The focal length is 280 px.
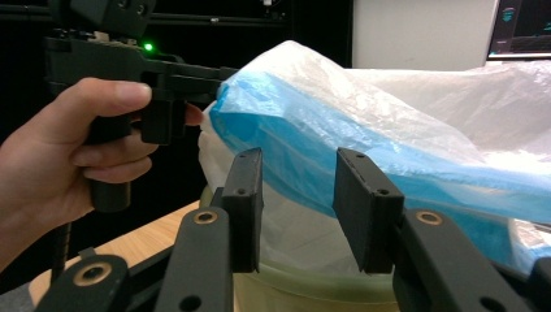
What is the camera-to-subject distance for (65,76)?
16.0cm

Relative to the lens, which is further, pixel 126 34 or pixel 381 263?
pixel 126 34

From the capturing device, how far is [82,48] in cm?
15.5

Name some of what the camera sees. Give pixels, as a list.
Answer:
- blue hem [364,150]

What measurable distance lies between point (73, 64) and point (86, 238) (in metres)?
1.168

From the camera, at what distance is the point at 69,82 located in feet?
0.526

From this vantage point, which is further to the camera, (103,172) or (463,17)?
(463,17)

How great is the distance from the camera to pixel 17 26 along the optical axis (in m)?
0.821

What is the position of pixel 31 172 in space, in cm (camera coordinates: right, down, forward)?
(-13.9, 1.0, 16.1)

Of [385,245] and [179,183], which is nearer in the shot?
[385,245]

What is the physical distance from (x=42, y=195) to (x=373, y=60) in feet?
6.202

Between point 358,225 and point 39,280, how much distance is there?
1.734 ft

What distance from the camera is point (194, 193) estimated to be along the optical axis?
1401 mm

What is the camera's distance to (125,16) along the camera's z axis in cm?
17.4

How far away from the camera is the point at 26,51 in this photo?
0.848 meters

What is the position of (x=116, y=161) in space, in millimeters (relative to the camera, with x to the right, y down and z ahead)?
(-105, 4, 186)

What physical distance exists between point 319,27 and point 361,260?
1595 mm

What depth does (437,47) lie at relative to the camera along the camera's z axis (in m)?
1.542
